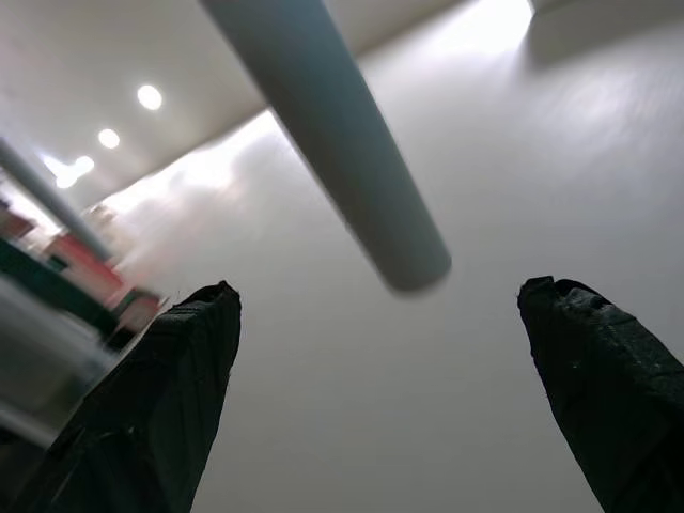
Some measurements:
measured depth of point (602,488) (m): 0.073
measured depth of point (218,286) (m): 0.102
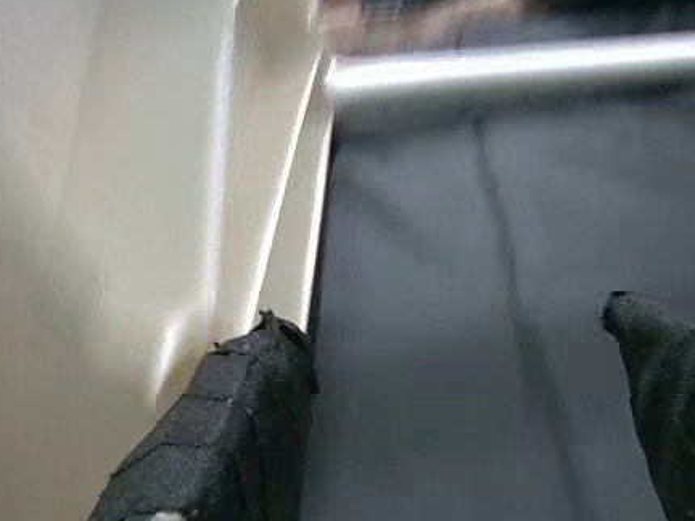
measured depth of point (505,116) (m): 0.473
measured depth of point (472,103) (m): 0.504
